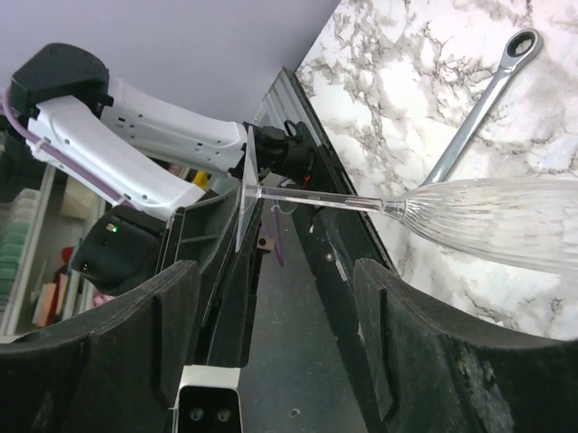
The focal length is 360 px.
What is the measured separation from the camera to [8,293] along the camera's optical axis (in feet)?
6.350

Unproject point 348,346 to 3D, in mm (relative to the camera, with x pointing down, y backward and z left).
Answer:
(173, -476, -76)

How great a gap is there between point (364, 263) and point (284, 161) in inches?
18.45

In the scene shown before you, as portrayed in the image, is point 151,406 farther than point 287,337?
No

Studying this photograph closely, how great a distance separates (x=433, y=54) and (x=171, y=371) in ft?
1.608

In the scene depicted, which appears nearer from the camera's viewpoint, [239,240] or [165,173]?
[239,240]

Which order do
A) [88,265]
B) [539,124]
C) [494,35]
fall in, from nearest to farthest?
[88,265] < [539,124] < [494,35]

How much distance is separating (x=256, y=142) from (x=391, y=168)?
0.202 meters

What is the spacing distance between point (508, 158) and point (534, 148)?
2.3 centimetres

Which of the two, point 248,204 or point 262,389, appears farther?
point 262,389

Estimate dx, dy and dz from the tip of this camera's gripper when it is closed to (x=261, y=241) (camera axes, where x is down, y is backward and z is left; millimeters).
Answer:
(-2, -119, 16)

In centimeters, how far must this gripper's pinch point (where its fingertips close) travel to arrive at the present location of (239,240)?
4.4

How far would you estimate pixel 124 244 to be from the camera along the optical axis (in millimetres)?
286

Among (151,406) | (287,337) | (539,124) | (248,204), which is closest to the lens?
(151,406)

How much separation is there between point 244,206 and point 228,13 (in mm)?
649

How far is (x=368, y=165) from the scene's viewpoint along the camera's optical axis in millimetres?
519

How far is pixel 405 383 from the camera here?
8.3cm

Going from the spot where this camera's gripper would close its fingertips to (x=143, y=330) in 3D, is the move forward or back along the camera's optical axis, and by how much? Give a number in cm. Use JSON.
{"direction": "back", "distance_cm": 6.1}

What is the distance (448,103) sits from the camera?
425mm

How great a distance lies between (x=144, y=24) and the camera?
66.2 centimetres

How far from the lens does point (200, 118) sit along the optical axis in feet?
1.612

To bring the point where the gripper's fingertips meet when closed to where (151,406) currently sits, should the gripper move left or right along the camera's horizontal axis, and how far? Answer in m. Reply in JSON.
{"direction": "left", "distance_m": 0.031}

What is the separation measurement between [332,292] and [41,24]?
26.94 inches

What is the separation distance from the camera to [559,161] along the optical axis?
31.7 cm

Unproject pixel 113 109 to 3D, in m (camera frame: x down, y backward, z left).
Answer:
(-0.130, -0.419, 0.212)

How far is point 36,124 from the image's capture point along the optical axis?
0.346 meters

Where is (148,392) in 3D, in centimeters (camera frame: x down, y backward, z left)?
(4.5, -9.1, 3.7)
